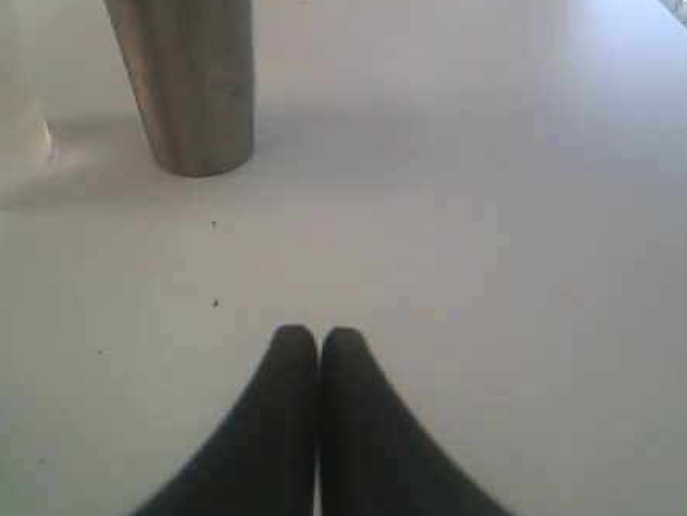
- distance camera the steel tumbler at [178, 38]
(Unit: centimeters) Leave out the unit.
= 36
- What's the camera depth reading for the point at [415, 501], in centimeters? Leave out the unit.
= 7
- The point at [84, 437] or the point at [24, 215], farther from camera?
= point at [24, 215]
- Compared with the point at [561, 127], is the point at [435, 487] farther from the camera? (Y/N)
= N.
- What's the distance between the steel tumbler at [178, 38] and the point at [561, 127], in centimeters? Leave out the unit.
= 23
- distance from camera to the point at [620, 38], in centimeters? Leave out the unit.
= 54
